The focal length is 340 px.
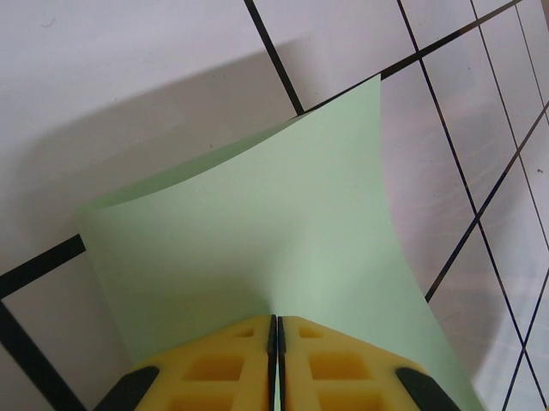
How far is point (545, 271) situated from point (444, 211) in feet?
0.536

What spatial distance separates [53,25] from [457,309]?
19.9 cm

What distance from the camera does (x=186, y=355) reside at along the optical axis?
0.068 metres

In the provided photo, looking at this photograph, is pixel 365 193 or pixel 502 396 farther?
pixel 502 396

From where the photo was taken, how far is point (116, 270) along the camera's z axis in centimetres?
7.7

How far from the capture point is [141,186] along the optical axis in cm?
8.2

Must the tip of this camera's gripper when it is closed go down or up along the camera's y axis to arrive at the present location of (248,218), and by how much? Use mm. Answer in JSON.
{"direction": "up", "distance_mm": 31}

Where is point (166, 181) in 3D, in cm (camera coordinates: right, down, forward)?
(-2.7, -0.6, 8.5)

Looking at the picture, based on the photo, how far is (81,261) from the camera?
74 millimetres

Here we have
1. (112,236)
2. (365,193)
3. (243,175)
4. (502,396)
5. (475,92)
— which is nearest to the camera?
(112,236)

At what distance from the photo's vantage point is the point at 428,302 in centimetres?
15.8

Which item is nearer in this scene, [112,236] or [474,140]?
[112,236]

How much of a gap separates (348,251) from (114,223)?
3.12 inches

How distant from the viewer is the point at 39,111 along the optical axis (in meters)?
0.072

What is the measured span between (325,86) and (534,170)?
0.806 feet

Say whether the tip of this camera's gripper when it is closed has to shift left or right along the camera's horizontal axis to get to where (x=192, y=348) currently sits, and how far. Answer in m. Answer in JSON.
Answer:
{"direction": "left", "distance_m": 0.018}

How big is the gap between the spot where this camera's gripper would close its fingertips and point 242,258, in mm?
22

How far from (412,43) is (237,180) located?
0.138m

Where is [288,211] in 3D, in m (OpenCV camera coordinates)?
(0.005, 0.001, 0.107)

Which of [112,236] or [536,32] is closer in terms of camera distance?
[112,236]

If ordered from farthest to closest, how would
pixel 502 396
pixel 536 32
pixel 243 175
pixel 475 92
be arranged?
pixel 536 32
pixel 475 92
pixel 502 396
pixel 243 175

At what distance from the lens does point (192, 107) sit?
0.095 meters

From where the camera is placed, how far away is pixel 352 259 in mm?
124

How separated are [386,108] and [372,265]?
0.237 ft

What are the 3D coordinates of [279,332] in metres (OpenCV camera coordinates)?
(0.002, 0.031, 0.084)

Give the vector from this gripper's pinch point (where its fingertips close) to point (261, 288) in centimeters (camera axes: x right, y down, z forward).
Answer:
(-0.5, -1.1, 0.4)

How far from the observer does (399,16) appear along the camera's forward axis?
16.9 centimetres
